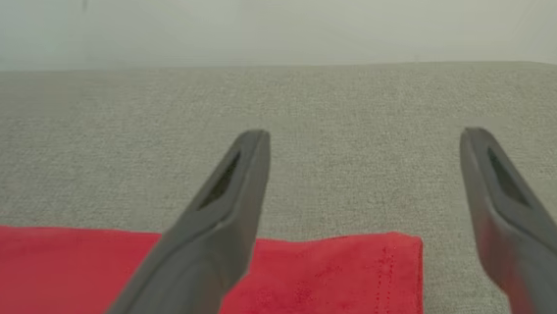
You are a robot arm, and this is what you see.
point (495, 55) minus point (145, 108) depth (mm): 193
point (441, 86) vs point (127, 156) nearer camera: point (127, 156)
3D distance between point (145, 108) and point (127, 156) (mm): 60
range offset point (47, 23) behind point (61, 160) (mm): 262
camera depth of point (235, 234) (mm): 90
